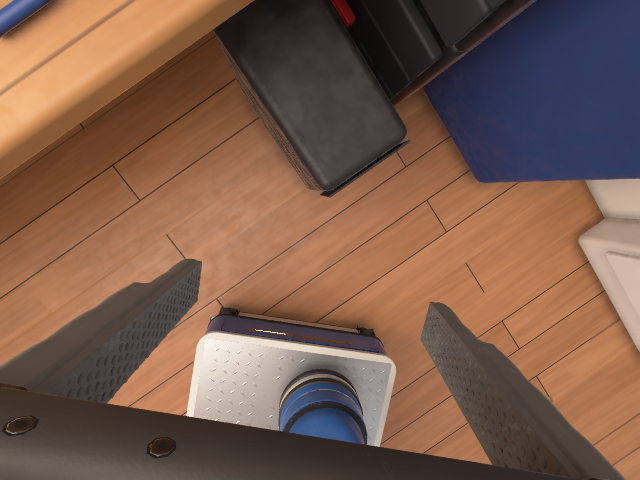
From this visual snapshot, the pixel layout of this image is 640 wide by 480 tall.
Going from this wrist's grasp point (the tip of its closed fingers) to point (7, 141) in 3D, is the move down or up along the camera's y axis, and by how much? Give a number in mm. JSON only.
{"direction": "up", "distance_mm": 138}

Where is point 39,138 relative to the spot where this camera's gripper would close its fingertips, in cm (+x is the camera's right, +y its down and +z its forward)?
(-30.8, -14.7, 19.6)

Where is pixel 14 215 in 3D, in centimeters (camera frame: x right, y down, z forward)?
(-92.8, -7.4, 110.1)

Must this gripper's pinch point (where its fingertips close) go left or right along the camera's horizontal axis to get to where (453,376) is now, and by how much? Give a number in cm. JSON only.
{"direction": "right", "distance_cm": 6.2}

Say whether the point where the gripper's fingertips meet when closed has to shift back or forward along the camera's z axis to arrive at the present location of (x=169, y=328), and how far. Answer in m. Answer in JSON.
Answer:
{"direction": "back", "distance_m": 0.042}

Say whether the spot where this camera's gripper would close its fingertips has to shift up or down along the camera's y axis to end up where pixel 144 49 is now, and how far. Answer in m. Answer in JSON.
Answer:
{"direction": "up", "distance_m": 0.236}

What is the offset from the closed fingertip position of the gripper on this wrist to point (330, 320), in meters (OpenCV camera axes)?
(0.039, 0.239, 1.028)

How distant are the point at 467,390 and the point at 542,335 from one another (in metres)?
1.41

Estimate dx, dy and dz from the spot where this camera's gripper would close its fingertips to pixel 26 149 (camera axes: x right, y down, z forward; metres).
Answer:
(-0.325, -0.136, 0.200)

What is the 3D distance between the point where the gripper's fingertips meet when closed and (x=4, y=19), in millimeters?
416

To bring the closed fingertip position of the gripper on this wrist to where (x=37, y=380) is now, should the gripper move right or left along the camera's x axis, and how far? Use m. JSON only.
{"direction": "left", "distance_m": 0.065}

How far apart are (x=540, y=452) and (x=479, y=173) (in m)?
1.16

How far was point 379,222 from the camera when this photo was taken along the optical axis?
47.26 inches

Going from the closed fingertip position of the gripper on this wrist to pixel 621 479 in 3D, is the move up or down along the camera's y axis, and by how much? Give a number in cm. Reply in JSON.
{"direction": "down", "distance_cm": 2.6}

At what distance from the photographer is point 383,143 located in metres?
0.67

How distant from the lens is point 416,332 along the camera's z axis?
4.155ft

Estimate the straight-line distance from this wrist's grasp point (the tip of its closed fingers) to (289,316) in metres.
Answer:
1.04

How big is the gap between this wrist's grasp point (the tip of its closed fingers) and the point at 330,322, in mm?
1059

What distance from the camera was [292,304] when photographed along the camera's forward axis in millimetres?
1214

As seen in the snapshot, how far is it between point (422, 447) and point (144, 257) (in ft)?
3.89
